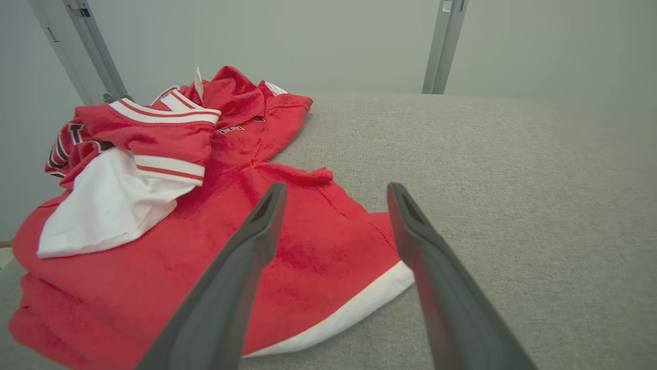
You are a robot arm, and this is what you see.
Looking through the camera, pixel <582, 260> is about 18.3 cm away.
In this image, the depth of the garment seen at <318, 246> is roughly 17.6 cm.
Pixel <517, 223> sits 20.9 cm from the camera.
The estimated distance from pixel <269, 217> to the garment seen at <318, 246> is 9.8 cm.
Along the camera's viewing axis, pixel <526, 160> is 27.1 cm out.
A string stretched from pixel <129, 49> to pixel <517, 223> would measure 104.1 cm.
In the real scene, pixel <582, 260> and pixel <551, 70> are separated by 76.9 cm, point to point.
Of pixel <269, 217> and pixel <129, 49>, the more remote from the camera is pixel <129, 49>.
